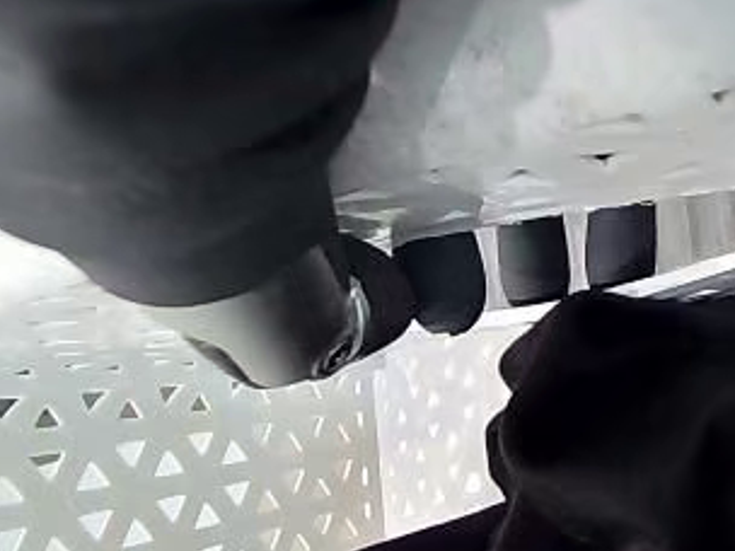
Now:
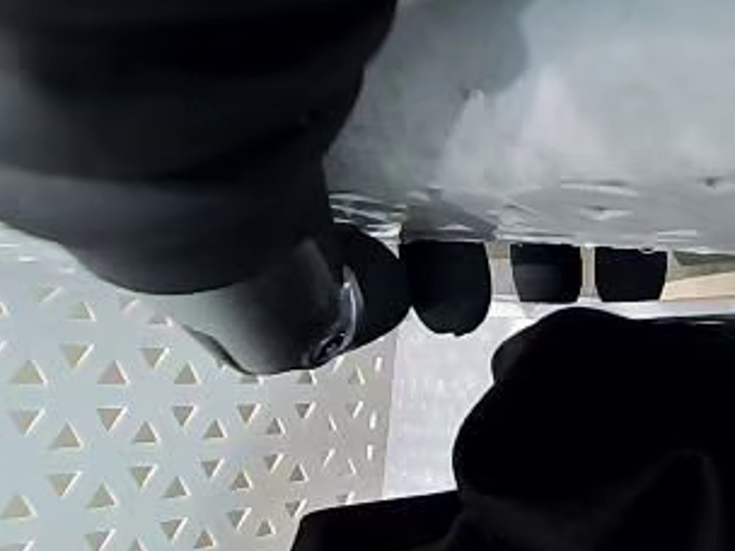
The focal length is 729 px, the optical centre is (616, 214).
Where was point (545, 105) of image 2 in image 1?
moved
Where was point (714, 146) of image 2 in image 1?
moved
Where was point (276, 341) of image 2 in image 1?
on the gripper
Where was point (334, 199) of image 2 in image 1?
on the gripper
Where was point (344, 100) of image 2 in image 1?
on the gripper
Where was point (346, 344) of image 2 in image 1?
on the gripper
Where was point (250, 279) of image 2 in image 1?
on the gripper
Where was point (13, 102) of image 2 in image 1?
on the gripper
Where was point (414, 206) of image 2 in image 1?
on the gripper
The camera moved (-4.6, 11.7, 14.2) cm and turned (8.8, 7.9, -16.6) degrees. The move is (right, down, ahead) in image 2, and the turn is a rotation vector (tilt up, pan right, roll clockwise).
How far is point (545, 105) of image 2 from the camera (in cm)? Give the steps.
Same point in image 1: it moved, so can't triangulate
Depth: about 6.8 cm
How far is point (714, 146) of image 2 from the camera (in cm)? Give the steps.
Same point in image 1: it moved, so can't triangulate
Depth: about 6.2 cm
